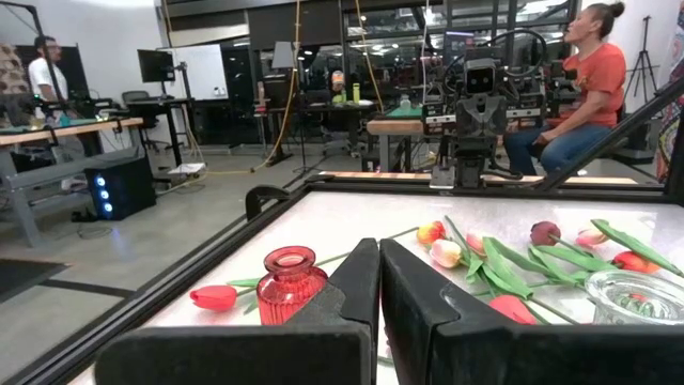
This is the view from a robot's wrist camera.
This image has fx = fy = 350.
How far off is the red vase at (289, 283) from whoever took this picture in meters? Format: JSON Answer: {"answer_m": 0.22}
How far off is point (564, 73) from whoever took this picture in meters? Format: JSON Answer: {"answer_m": 2.01}
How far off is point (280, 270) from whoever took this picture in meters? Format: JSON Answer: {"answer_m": 0.22}
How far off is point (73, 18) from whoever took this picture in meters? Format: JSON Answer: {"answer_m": 3.84}
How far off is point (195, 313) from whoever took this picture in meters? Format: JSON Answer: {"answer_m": 0.39}
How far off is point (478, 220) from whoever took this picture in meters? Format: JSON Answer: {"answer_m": 0.60}
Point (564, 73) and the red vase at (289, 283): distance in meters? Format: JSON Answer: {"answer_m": 2.35}
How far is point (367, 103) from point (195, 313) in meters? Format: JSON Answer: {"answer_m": 4.18}
